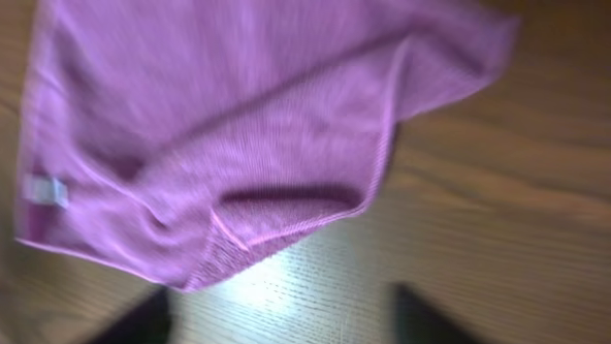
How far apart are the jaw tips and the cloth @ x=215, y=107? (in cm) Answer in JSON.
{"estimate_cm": 16.4}
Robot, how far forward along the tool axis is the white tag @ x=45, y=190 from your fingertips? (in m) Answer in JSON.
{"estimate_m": 0.189}
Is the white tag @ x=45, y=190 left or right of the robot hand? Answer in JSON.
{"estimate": "left"}
